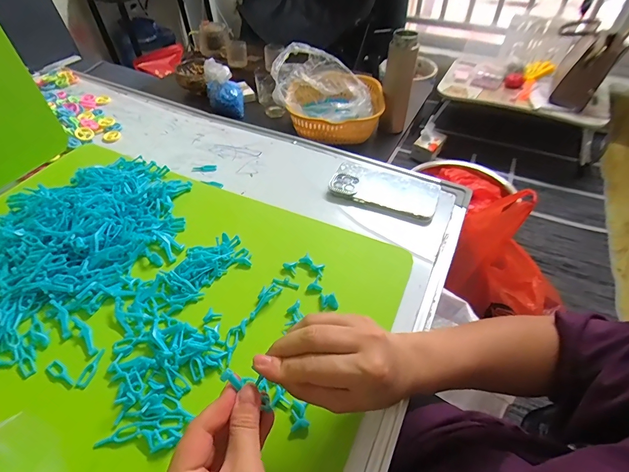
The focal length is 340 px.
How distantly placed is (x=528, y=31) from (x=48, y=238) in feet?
4.842

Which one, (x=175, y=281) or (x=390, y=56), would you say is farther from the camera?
(x=390, y=56)

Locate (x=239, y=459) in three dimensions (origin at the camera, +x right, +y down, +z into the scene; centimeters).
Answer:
(-4.8, 14.2, 21.8)

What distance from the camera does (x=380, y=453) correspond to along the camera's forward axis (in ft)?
1.065

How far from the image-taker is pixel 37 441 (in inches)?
10.84

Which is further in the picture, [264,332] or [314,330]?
[264,332]

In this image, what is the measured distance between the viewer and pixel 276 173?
0.567m

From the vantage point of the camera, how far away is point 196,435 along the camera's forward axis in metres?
0.227

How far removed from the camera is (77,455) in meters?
0.297

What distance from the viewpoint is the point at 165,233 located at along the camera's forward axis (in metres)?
0.457

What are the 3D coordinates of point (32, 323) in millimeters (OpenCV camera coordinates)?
(-309, 96, 375)

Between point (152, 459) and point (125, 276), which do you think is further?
point (125, 276)

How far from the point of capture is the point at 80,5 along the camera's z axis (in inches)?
49.12

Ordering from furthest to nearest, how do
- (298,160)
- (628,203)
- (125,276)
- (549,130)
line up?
(549,130) > (628,203) > (298,160) > (125,276)

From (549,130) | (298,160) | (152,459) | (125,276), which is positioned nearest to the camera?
(152,459)

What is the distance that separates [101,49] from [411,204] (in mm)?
1491

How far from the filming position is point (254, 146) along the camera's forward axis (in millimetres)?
608

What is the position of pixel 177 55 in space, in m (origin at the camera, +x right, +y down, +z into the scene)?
(-0.559, -0.735, 1.390)

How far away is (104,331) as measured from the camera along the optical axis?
37.3 cm

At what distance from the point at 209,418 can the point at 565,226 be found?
3.995 ft

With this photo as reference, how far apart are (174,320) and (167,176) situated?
26.1cm

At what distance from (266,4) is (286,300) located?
1.709 m

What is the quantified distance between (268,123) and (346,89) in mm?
216
